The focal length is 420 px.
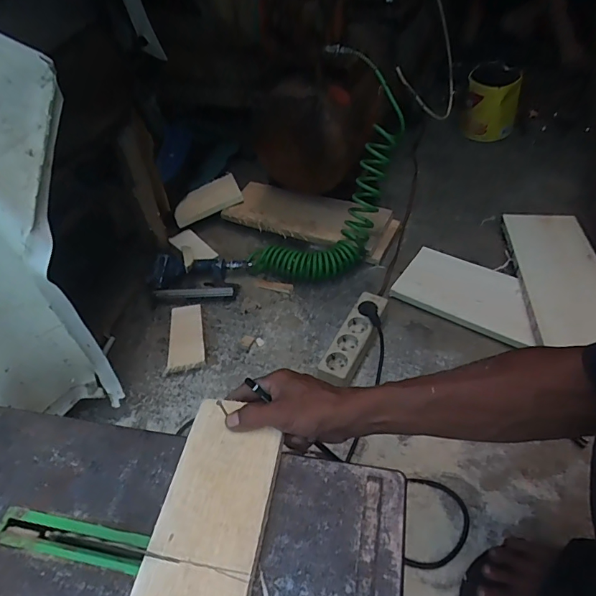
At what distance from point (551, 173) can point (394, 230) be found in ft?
1.301

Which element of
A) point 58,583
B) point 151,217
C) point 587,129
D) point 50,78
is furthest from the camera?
point 587,129

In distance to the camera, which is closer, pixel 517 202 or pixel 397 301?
pixel 397 301

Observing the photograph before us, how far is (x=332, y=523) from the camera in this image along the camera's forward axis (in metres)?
0.385

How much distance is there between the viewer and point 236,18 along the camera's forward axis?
99.0 cm

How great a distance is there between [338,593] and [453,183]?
945 mm

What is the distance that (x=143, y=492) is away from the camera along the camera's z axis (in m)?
0.421

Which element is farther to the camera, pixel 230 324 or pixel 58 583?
pixel 230 324

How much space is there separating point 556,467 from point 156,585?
0.545m

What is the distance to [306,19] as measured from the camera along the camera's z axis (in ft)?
2.395

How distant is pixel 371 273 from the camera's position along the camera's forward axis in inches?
35.46

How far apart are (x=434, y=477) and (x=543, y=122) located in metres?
0.953

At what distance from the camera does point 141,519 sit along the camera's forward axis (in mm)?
403

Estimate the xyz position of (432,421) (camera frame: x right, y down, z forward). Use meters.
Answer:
(0.131, 0.120, 0.412)

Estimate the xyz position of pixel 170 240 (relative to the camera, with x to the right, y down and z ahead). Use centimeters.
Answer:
(-31.4, -14.1, 104.2)

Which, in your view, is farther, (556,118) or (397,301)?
(556,118)

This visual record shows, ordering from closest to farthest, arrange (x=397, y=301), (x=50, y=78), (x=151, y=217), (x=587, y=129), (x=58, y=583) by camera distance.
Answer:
(x=58, y=583) → (x=50, y=78) → (x=397, y=301) → (x=151, y=217) → (x=587, y=129)

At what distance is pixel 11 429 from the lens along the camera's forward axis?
483 millimetres

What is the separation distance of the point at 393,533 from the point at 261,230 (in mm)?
754

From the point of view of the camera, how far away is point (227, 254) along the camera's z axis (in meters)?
1.013

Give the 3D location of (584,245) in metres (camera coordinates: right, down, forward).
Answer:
(0.546, -0.099, 0.805)

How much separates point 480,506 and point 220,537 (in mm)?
394

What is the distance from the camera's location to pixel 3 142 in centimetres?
47.5
